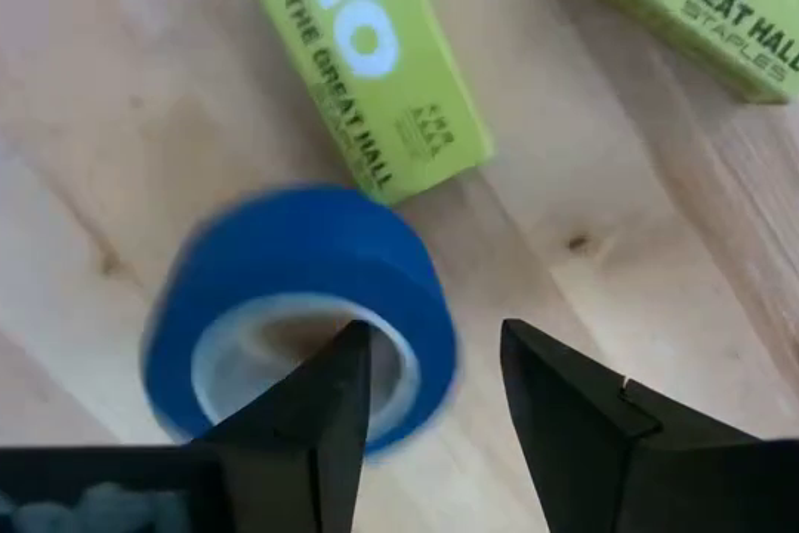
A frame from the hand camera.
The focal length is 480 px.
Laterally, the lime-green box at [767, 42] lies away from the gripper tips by 0.059 m to the right.
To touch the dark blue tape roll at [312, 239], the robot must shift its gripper 0.027 m to the left, 0.029 m up and 0.010 m back.
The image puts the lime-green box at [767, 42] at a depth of 0.091 m.
